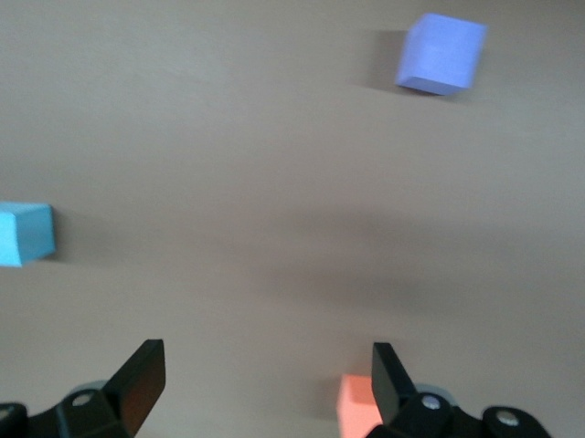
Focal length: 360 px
What lateral offset do the fingertips have to make up to be aligned with the orange block located at (356, 407)? 91 millimetres to the right, roughly.
Is the purple block located at (440, 55) found on the right side of the jaws from the camera's view? Yes.
In this picture, the blue block located at (25, 234) is left of the gripper or right? Easy: left.
Should the gripper go up or down in the onboard camera view so it's aimed squarely at the orange block located at (356, 407)? Down, as the camera sees it.
